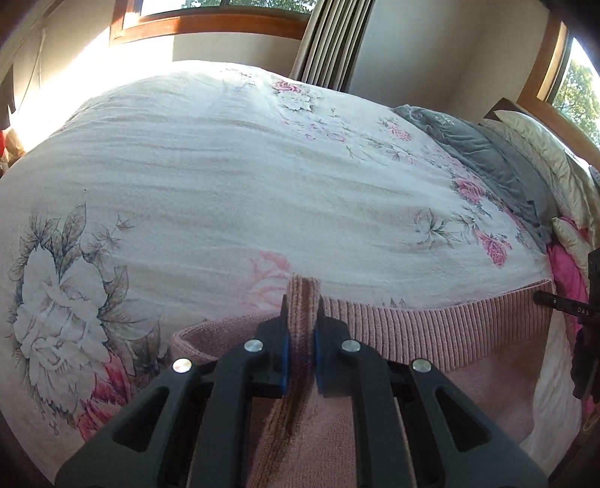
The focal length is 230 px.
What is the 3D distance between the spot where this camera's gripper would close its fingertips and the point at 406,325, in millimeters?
85

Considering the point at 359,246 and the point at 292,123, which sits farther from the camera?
the point at 292,123

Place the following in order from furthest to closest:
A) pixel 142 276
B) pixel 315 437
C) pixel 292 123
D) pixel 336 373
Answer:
pixel 292 123 → pixel 142 276 → pixel 315 437 → pixel 336 373

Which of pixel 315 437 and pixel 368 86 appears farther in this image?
pixel 368 86

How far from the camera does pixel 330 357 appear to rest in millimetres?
77

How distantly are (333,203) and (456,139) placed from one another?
0.77 meters

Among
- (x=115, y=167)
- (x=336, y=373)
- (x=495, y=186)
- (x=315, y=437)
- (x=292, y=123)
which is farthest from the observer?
(x=495, y=186)

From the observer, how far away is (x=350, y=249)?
0.26 metres

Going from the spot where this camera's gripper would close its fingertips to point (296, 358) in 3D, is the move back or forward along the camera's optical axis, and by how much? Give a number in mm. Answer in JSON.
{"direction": "back", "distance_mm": 31}

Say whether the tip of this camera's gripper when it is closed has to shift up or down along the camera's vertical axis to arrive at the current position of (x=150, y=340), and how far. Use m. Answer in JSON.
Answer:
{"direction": "down", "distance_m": 0.034}

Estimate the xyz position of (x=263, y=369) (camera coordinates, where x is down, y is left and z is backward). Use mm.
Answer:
(43, 13, -72)

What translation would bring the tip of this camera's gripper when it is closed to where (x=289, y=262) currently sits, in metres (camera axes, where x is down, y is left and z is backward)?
(-0.020, 0.011, -0.086)

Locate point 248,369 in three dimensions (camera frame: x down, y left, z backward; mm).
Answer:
(41, 18, -68)

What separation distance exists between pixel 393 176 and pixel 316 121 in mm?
265

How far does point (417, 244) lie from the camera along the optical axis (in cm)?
30.2

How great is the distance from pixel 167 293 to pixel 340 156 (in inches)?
13.48

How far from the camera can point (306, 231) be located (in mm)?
249

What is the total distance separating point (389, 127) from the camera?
0.66 metres

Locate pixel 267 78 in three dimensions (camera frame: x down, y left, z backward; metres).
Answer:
(-0.569, 0.113, -0.623)

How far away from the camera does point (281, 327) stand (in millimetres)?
94

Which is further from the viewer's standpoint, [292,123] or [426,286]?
[292,123]

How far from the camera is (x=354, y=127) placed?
1.883ft

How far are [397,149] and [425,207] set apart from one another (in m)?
0.27

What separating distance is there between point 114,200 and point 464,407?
0.29 metres

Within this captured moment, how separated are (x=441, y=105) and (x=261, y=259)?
208.1cm

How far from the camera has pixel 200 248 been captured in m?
0.19

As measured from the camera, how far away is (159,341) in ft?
0.44
